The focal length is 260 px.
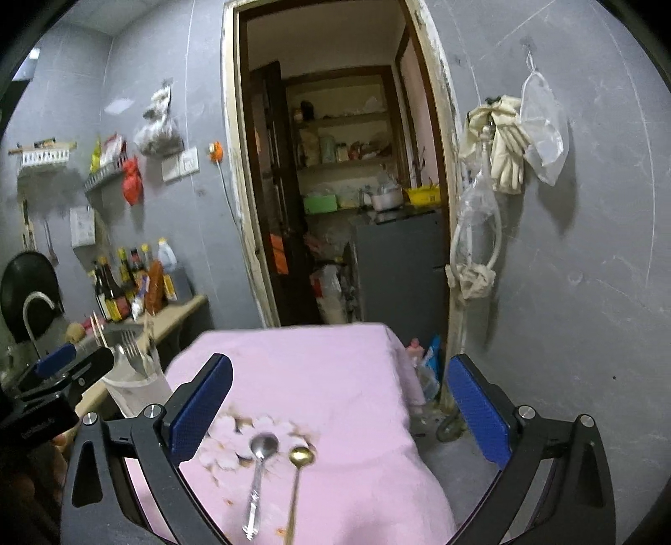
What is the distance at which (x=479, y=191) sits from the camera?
0.591 m

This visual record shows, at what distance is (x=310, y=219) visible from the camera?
205.3cm

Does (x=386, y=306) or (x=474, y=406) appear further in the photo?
(x=386, y=306)

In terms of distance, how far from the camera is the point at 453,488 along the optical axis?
68.8 centimetres

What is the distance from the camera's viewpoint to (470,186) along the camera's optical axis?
0.604 meters

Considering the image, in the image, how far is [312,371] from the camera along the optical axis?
17.51 inches

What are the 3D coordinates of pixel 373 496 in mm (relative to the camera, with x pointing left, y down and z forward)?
(-40, 234, 208)

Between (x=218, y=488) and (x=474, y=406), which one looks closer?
(x=474, y=406)

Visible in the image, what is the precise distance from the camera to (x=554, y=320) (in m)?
0.459

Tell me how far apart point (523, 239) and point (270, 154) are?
1.483m

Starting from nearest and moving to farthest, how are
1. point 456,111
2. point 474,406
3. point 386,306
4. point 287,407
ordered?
point 474,406 < point 287,407 < point 456,111 < point 386,306

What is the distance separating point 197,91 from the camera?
2.099ft

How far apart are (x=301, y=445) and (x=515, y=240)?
741 millimetres

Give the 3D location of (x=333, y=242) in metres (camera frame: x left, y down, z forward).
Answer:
(0.033, -0.324, 2.046)

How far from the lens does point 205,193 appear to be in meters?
0.780

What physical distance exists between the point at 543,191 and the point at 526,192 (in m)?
0.077

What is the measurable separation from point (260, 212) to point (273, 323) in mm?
419

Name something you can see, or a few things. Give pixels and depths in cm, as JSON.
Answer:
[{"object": "gold spoon", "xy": [298, 482], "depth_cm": 23.4}, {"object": "silver spoon", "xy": [258, 474], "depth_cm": 24.4}]
